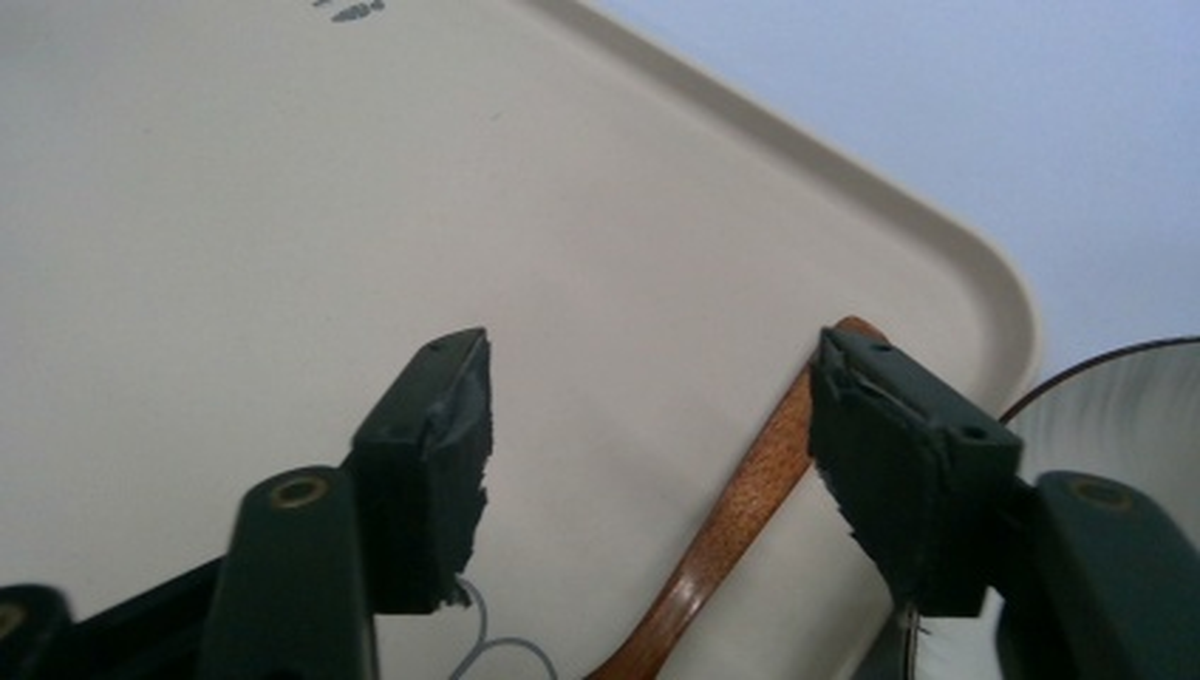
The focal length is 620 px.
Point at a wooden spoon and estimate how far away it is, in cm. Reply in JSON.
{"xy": [774, 466], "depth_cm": 15.2}
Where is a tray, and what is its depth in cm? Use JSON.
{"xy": [309, 191], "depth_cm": 19.7}
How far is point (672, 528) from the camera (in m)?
0.151
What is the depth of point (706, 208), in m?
0.191
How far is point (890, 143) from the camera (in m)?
0.206
